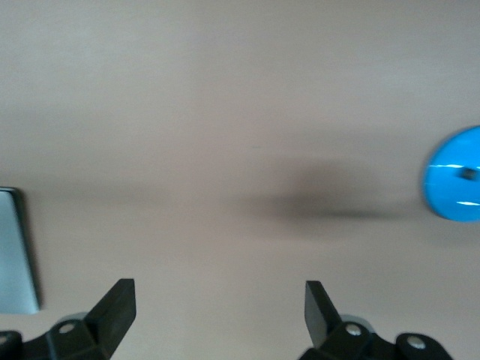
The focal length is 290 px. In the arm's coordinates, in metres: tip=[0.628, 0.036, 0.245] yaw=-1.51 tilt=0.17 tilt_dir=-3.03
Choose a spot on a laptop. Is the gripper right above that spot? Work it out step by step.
Laptop: pixel (15, 251)
Spot straight below the gripper: (230, 173)
Offset right in the image ≈ -0.320 m
Offset up in the image ≈ -0.113 m
Image right, in the arm's axes = (cos(yaw), sin(yaw)) = (cos(-1.51), sin(-1.51)) = (0.061, -0.998)
Image up, in the arm's axes = (-sin(yaw), cos(yaw)) = (0.998, 0.061)
Move = offset right · image right + offset up · image up = -0.320 · (0.061, -0.998) + (-0.113) · (0.998, 0.061) = (-0.132, 0.312) m
Target = tip + move = (0.628, 0.036) + (-0.132, 0.312) = (0.496, 0.348) m
Length of the move = √((-0.132)² + 0.312²) = 0.339 m
Lined up (within 0.02 m)? 0.339 ≥ 0.02, so no
